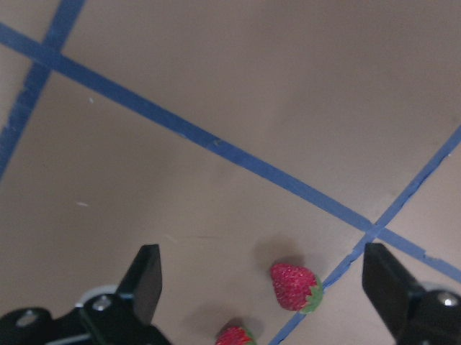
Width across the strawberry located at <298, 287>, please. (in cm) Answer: 3.4 cm
